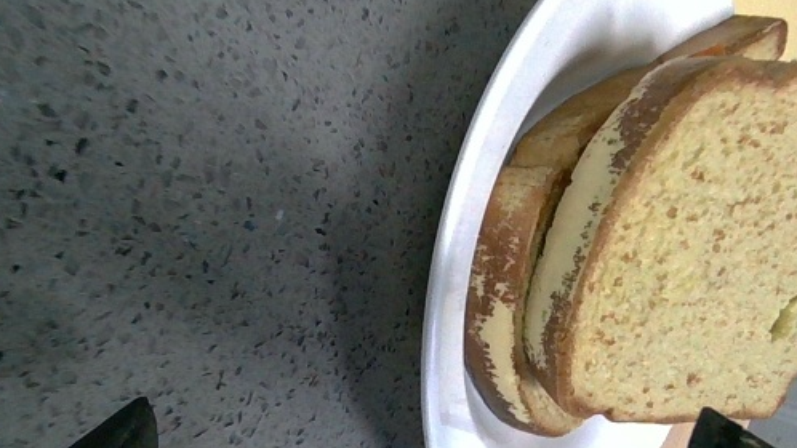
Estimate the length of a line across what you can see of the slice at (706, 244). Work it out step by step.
Physical span ≈ 10.2 cm
Edge pixels: (624, 420), (793, 63)
Span in the image = √((793 - 624)² + (420 - 63)²) = 395 px
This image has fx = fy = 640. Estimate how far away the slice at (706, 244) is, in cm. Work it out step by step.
Depth = focal length × physical span / span in the image = 640 × 10.2 / 395 = 16.5 cm
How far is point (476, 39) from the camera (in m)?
0.169
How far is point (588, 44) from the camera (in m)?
0.169
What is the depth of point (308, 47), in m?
0.133
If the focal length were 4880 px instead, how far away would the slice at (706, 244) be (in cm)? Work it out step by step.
Depth = focal length × physical span / span in the image = 4880 × 10.2 / 395 = 126.0 cm
